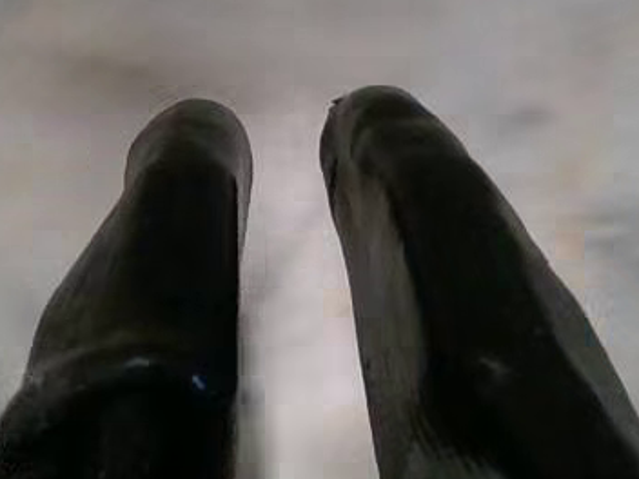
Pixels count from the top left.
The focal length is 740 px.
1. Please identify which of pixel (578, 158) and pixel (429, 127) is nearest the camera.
pixel (429, 127)
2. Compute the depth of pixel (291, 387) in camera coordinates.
66.7 cm
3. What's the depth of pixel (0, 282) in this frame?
64.3 cm
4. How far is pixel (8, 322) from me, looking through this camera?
64.6 cm
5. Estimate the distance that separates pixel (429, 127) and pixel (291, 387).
58.5 cm
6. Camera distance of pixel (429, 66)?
72.2 cm
